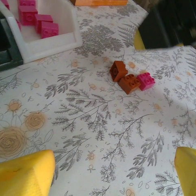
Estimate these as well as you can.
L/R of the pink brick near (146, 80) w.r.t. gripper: Right
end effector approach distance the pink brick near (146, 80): 0.247 metres
